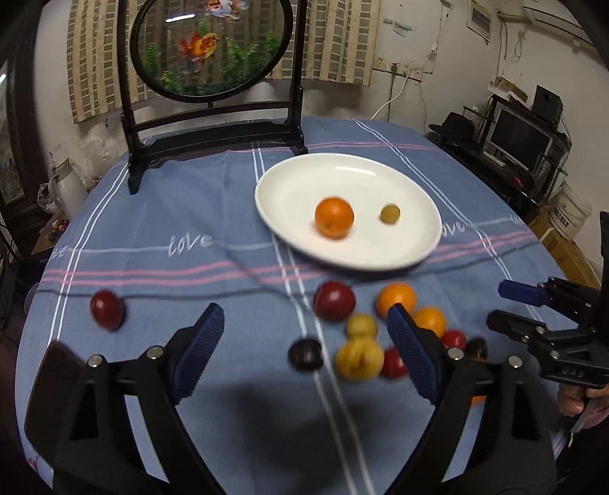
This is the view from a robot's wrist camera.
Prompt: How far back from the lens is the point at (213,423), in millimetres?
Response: 129 millimetres

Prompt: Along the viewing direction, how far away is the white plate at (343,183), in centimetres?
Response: 36.9 centimetres

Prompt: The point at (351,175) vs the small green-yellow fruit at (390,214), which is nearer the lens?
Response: the small green-yellow fruit at (390,214)

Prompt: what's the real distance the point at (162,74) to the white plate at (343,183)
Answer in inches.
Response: 15.3 inches

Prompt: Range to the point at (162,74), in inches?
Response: 11.1 inches

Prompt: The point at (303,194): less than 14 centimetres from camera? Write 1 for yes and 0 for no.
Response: 0

